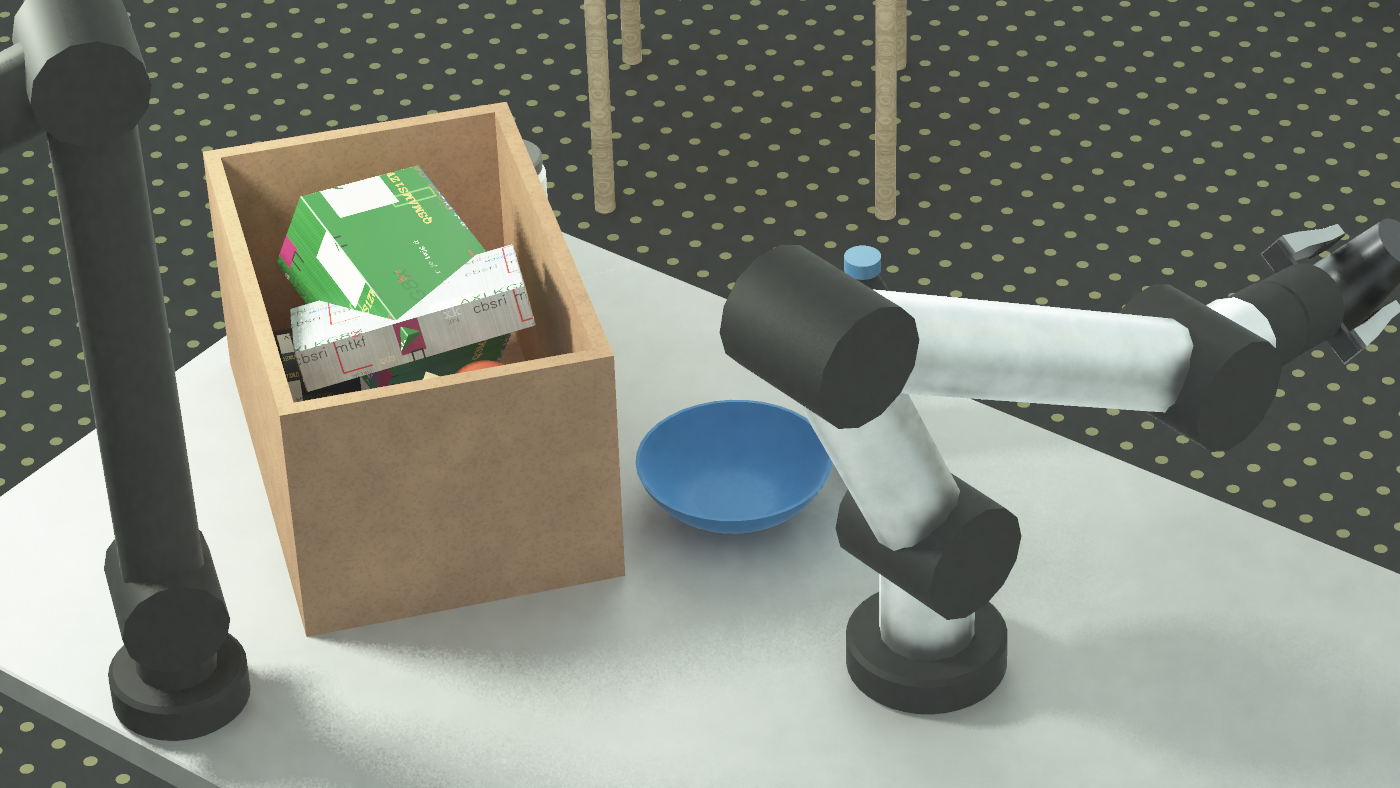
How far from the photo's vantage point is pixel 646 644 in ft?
9.373

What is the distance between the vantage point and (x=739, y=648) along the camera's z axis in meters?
2.850

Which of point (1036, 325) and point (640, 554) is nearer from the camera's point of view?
point (1036, 325)

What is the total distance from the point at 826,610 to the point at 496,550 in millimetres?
266

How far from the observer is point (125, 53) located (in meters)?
2.428

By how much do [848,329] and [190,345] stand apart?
234.9 cm

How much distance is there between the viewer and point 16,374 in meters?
4.665

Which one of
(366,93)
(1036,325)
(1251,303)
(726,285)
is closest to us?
(1036,325)

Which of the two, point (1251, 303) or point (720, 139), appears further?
point (720, 139)

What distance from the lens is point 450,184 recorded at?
10.189 ft

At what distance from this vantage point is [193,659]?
2745mm

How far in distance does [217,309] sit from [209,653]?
2.062 metres

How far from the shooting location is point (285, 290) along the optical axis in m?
3.125

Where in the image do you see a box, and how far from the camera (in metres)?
(439, 317), 2.865 metres

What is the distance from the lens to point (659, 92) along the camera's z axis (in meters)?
5.164

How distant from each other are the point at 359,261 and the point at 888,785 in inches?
23.62

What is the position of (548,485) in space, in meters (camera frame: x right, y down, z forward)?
(-0.119, 0.072, 2.850)

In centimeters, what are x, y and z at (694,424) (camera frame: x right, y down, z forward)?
(-0.5, 2.5, 303.0)
